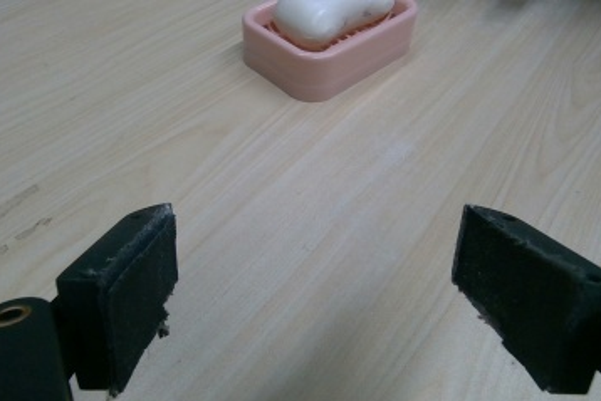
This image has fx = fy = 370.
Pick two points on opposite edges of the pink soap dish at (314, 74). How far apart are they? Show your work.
Real size ≈ 12.9 cm
Edge pixels: (244, 51), (407, 51)
Size in the image = 407 - 244 = 163 px
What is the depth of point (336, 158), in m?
0.228
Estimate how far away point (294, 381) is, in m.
0.155
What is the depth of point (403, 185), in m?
0.217
